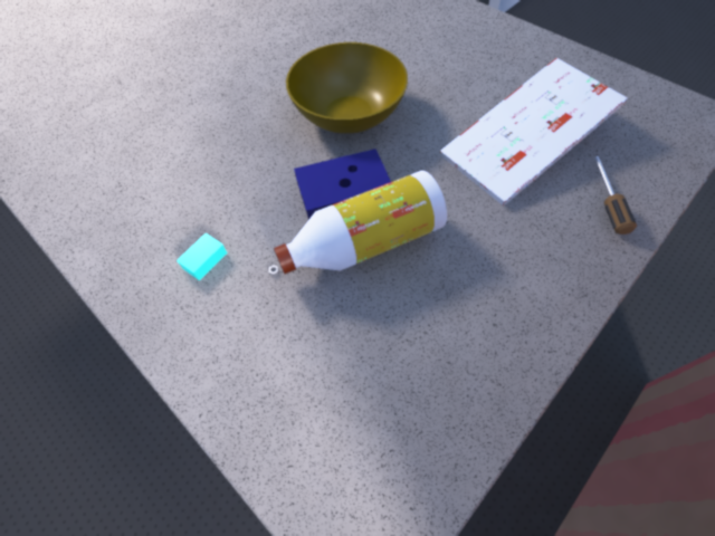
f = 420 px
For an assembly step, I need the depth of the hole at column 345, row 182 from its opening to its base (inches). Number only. 0.5
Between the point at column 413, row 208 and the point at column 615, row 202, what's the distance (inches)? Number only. 9.4
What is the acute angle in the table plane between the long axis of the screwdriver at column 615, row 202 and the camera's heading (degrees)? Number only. 2
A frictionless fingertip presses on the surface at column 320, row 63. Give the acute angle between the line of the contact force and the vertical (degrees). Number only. 66
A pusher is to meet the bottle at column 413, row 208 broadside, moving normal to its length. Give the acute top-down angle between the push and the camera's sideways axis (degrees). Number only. 67
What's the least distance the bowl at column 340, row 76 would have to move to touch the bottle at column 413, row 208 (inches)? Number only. 3.9
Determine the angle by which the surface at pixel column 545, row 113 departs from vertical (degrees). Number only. 79
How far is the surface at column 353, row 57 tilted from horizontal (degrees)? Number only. 66
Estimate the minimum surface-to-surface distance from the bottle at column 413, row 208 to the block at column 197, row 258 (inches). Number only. 2.7
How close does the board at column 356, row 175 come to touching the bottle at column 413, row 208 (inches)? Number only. 0.5
